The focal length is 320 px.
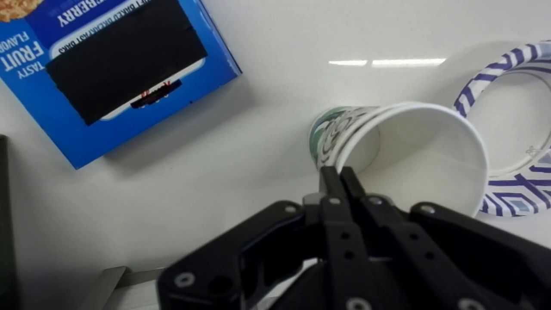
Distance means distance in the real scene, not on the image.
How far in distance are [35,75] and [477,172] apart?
0.28m

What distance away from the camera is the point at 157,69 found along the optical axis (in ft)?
0.72

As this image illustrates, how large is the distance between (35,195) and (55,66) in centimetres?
13.5

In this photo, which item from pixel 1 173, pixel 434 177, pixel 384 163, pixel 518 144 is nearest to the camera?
pixel 434 177

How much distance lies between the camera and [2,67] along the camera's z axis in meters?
0.21

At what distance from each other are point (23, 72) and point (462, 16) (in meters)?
0.33

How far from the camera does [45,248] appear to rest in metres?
0.30

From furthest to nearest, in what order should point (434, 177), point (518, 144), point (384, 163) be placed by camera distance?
1. point (518, 144)
2. point (384, 163)
3. point (434, 177)

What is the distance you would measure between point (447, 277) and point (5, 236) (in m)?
0.35

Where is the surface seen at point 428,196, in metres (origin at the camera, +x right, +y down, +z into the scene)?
(0.096, 0.026, 0.200)

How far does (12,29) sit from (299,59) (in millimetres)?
199

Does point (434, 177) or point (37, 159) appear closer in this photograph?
point (434, 177)

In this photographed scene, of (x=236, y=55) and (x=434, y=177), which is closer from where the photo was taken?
(x=434, y=177)

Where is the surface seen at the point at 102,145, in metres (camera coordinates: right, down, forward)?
(-0.128, -0.008, 0.232)

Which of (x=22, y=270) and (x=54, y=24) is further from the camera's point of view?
(x=22, y=270)

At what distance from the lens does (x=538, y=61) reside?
25.4 centimetres

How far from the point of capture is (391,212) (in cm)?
12.0

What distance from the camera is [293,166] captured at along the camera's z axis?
292 millimetres

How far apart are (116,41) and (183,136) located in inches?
3.62

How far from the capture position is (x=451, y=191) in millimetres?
189

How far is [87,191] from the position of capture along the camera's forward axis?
284 millimetres

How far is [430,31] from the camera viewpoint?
265mm

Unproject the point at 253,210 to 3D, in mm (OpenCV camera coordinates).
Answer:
(-23, 52, 303)
